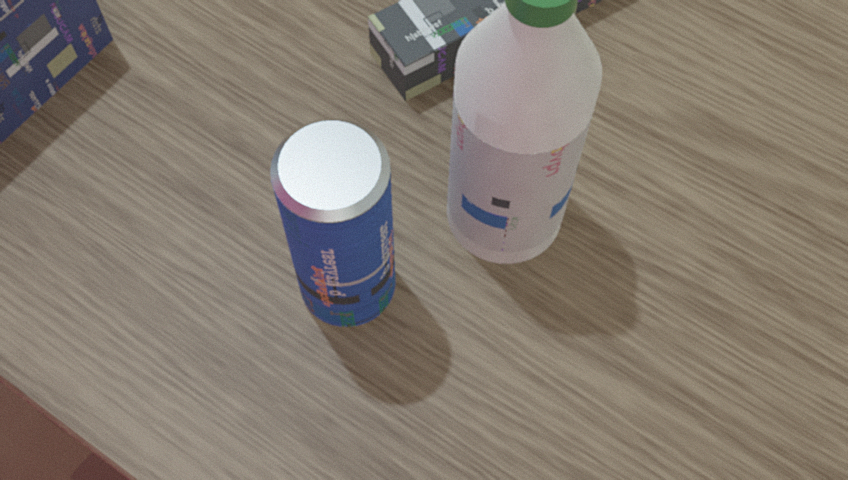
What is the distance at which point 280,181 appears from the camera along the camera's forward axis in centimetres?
43.7

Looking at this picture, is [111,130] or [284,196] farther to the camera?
[111,130]

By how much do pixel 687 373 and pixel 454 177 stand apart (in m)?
0.165

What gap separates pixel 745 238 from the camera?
0.576m

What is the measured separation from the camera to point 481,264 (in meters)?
0.567

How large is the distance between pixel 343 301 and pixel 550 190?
11.9 cm

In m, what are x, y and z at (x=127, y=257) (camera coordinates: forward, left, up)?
(0.568, 0.168, -0.010)

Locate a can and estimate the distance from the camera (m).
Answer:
[337,218], 0.432 m

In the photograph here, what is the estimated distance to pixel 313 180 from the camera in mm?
437

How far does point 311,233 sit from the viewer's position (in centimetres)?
44.5

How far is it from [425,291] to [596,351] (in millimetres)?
99

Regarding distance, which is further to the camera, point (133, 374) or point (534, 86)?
point (133, 374)

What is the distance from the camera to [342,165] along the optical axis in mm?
440

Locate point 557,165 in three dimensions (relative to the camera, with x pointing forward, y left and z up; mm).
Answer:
(477, -63, 35)

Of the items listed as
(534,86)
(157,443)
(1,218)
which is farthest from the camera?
(1,218)

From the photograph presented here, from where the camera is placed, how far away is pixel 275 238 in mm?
574

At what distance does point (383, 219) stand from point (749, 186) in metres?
0.249

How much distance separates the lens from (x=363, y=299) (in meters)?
0.516
